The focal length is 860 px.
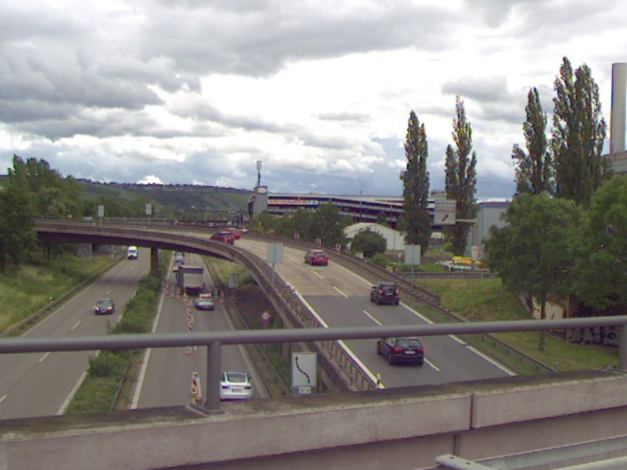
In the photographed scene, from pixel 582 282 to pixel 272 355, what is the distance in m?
22.2

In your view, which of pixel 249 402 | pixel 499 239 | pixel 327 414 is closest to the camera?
pixel 327 414

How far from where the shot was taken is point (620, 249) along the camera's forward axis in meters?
42.4

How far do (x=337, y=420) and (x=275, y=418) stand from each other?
6.35m

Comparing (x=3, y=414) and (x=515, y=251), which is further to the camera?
(x=515, y=251)

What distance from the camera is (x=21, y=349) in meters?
61.4

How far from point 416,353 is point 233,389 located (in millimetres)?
10608

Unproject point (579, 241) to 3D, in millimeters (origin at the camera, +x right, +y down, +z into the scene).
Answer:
(12775, 304, 41668)

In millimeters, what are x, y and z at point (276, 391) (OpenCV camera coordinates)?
(-2075, 8480, 48257)

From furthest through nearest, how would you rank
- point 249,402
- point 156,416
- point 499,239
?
1. point 499,239
2. point 249,402
3. point 156,416

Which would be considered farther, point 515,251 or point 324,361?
point 515,251

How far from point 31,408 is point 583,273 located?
2785cm

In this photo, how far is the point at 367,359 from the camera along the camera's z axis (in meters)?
43.2

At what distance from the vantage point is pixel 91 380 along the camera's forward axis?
45145mm

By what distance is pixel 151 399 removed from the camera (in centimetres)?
4523

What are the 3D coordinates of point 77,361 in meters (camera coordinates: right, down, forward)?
(-15.56, 8.02, 56.62)

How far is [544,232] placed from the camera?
47.5 metres

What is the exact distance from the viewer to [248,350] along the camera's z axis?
209ft

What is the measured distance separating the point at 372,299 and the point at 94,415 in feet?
96.8

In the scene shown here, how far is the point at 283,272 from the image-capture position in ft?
255

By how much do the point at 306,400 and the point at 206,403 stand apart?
5.62 metres

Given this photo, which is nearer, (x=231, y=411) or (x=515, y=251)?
(x=231, y=411)

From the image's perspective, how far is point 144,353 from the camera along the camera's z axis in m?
60.3
